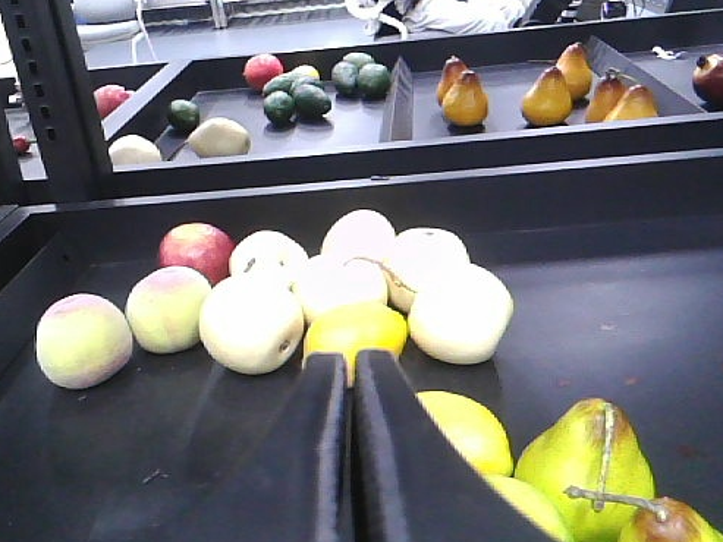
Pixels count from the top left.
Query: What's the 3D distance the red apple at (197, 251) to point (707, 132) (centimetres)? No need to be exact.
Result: It comes to 61 cm.
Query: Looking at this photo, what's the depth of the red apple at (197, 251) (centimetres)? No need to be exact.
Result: That's 70 cm.
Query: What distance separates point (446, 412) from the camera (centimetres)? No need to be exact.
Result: It's about 46 cm away.
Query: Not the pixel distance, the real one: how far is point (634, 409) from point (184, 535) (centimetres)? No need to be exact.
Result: Somewhere around 52 cm.
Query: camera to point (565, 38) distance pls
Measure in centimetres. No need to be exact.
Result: Maybe 149 cm.
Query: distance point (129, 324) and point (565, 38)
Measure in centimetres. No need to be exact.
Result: It's about 118 cm.
